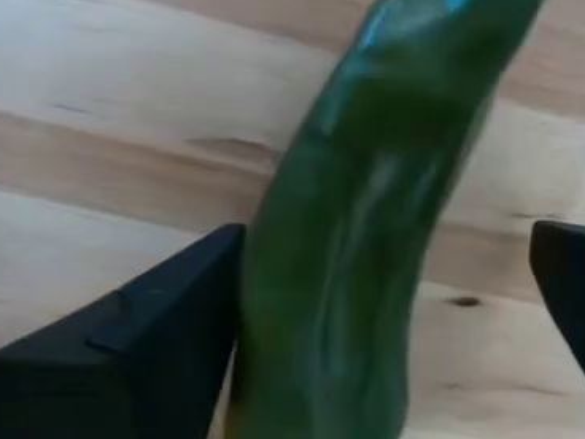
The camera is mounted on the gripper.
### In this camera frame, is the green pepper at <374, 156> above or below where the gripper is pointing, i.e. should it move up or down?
up

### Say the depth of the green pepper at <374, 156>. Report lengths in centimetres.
7.6

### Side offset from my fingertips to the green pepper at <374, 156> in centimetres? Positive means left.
+0.6

